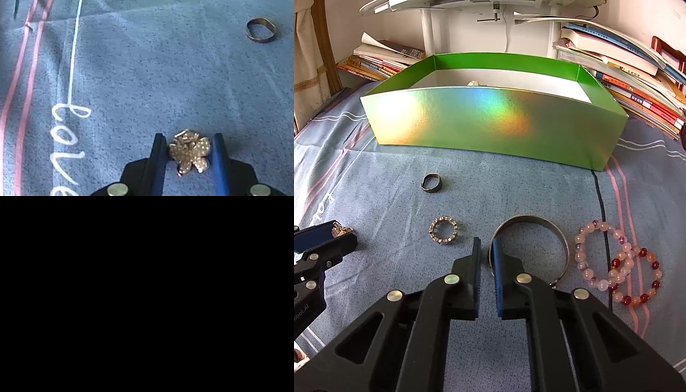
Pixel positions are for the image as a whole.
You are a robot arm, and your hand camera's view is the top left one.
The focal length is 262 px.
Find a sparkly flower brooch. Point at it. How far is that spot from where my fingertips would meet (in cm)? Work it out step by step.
Where the fingertips would meet: pixel (185, 143), depth ≈ 13.1 cm
Sparkly flower brooch: pixel (190, 157), depth ≈ 12.3 cm
Ahead = object depth - fingertip depth = 12.3 - 13.1 = -0.8 cm
Right of the fingertips ≈ 0.2 cm
Down from the fingertips ≈ 0.5 cm
Total distance = sqrt(ahead^2 + right^2 + down^2) = sqrt((-0.8)^2 + 0.2^2 + 0.5^2) = 1.0 cm
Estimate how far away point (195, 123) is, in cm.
13.8
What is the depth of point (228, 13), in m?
0.186
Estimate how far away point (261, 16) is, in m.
0.186
